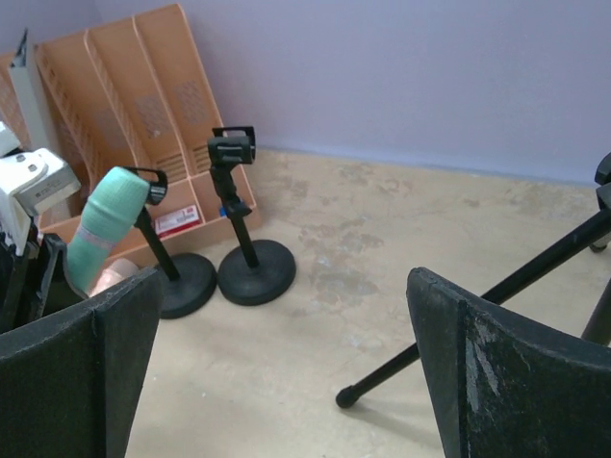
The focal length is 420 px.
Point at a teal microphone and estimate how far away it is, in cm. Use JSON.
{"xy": [117, 198], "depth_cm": 36.8}
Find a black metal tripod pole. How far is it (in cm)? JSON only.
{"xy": [597, 227], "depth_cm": 24.8}
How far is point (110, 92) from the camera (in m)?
0.715
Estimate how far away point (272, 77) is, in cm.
75.5
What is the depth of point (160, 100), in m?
0.799
